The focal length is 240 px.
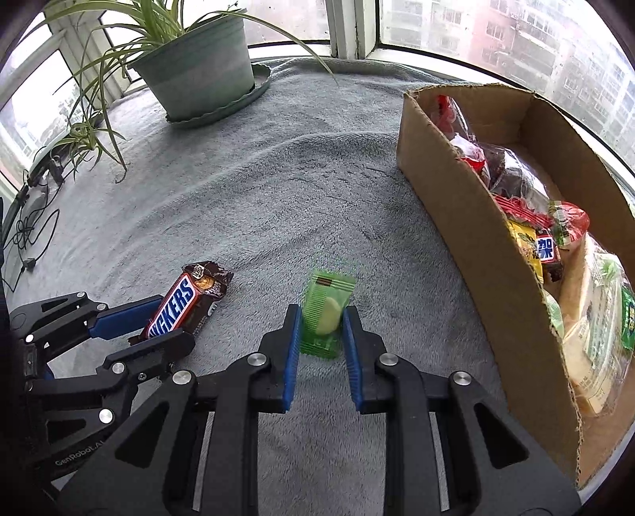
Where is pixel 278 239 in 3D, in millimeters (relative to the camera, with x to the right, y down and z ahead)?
(-25, -7, 152)

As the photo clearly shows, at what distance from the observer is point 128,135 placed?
27.6 cm

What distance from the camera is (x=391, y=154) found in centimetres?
17.3

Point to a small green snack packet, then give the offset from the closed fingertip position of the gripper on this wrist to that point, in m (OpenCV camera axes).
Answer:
[326,314], offset (0.002, -0.005, -0.010)

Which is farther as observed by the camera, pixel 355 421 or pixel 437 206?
pixel 437 206

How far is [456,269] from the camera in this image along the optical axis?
12.9cm

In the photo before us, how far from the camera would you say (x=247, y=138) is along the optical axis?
0.204 metres

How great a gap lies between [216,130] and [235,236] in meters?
0.144

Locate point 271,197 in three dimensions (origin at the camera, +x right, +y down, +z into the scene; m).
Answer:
(-0.034, -0.038, 0.168)

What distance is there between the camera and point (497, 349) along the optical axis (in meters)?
0.098

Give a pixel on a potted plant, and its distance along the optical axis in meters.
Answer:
(199, 68), 0.170 meters

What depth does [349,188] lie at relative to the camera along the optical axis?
0.536 feet

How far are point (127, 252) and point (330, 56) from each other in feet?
1.115

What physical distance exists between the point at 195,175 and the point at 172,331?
5.62 inches

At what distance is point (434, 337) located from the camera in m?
0.115

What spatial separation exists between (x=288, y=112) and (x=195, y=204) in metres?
0.128

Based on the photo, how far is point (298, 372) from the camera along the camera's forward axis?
0.116 meters

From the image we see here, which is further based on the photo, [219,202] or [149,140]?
[149,140]

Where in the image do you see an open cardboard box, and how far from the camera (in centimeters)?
(457,222), 11.3 centimeters

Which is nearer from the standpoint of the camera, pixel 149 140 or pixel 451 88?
pixel 451 88
